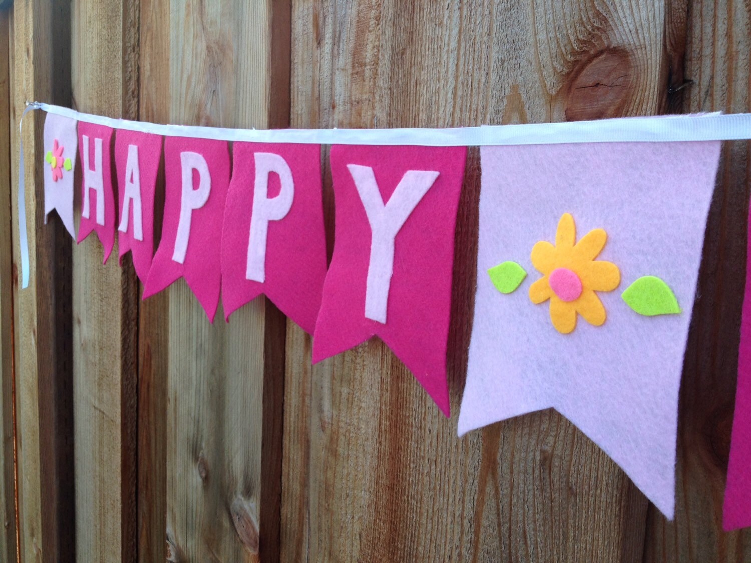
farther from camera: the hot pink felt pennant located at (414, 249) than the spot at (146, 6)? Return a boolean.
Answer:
False
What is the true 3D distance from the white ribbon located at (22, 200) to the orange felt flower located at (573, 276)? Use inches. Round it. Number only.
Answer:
30
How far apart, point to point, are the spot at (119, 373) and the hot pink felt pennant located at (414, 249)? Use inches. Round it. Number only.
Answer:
19
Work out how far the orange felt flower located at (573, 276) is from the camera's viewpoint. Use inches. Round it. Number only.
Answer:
17
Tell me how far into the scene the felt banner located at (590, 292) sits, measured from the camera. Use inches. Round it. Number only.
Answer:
17
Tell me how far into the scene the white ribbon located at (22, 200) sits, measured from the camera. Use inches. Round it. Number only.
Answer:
39
